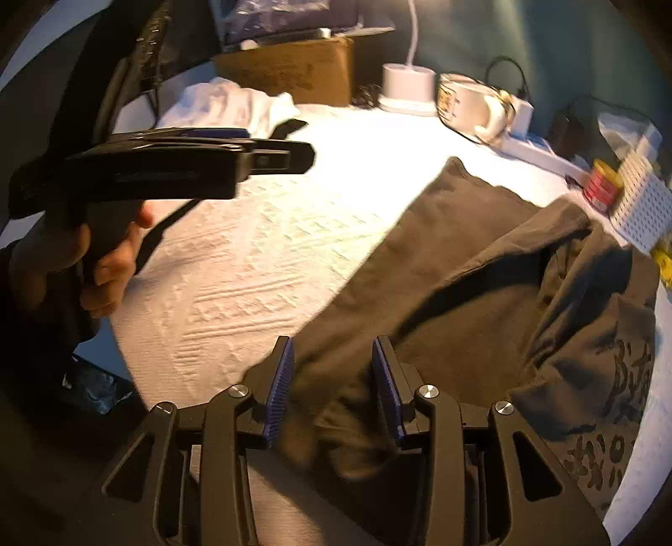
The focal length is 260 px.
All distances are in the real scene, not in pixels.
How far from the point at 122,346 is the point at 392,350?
0.737 ft

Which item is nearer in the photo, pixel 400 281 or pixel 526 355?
pixel 526 355

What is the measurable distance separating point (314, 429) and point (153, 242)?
9.69 inches

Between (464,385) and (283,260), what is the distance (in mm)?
158

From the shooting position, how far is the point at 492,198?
21.4cm

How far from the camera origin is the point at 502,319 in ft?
0.442

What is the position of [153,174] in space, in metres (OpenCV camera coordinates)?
(-0.067, -0.037, 0.075)

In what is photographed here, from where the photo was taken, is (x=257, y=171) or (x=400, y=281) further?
(x=400, y=281)

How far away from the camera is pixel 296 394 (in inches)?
5.03

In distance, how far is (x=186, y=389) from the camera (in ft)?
0.492

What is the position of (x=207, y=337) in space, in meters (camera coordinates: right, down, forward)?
(-0.093, 0.046, 0.172)

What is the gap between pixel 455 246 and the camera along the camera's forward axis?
0.186m

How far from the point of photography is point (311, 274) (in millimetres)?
196

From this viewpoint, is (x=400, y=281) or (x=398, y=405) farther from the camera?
(x=400, y=281)

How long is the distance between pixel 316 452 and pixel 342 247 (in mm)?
150

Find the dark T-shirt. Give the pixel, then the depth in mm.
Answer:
(462, 273), 139 mm

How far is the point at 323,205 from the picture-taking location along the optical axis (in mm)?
237

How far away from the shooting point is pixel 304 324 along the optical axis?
166mm
